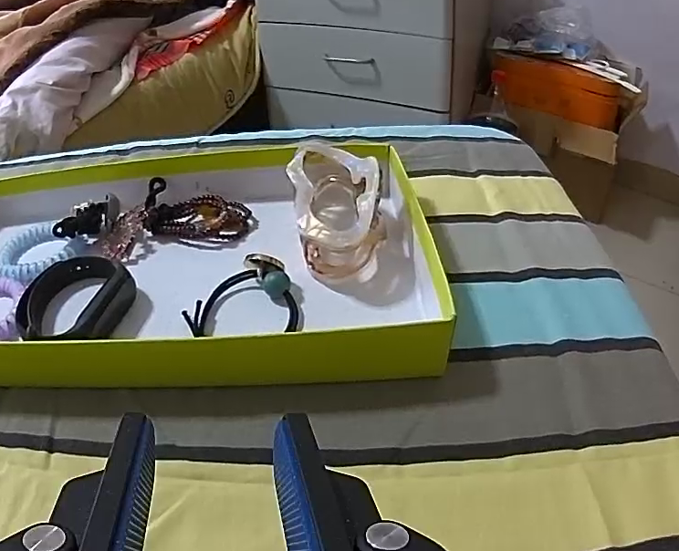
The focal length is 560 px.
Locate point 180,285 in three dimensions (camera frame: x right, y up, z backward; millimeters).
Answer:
(-81, -5, -278)

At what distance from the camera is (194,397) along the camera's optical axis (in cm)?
22.6

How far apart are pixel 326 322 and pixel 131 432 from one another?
16.5 centimetres

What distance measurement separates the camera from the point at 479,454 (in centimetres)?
20.8

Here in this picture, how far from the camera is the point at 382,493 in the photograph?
0.639ft

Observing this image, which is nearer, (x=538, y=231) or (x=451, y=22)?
(x=538, y=231)

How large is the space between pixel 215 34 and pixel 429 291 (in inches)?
36.14

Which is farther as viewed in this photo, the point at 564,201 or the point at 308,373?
the point at 564,201

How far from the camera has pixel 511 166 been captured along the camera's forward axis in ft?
1.237

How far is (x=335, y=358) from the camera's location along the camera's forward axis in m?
0.222

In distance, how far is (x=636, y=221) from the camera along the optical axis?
1223 mm

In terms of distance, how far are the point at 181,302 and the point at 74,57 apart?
68.6cm

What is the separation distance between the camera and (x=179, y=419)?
217 millimetres

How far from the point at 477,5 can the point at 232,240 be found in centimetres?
97.5

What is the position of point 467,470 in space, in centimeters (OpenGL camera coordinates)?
(5.1, -7.2, -20.2)

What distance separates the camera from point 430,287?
25.3cm

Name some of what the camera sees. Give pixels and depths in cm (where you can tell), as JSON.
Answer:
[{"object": "teal bead", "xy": [276, 284], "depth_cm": 26.6}, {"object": "lime-green tray", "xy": [159, 358], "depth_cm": 21.4}, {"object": "beaded bracelet", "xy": [203, 215]}, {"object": "black band", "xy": [78, 299]}]

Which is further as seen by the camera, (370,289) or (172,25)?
(172,25)
